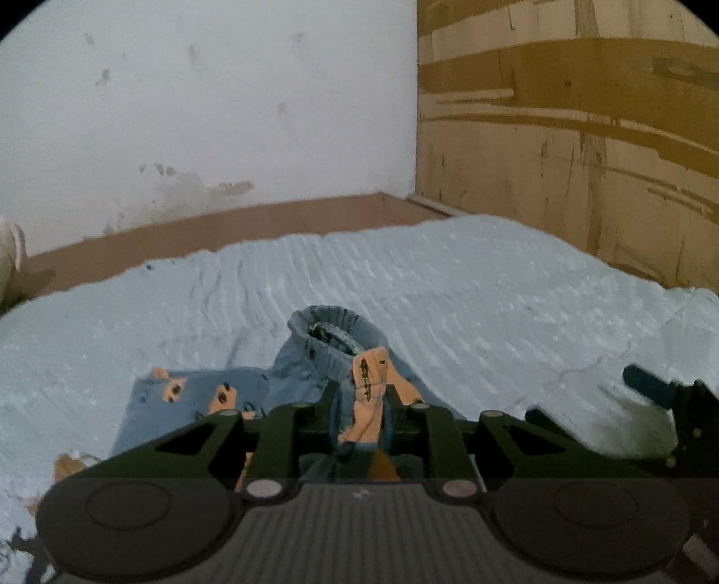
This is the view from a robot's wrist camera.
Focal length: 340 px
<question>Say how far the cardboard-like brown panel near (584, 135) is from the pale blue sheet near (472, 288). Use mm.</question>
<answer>608 millimeters</answer>
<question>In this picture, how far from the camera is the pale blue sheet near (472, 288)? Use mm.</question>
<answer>440 millimeters</answer>
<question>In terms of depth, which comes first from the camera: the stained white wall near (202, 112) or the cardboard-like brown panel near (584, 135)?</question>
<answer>the cardboard-like brown panel</answer>
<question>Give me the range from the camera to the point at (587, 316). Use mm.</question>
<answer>356 millimeters</answer>
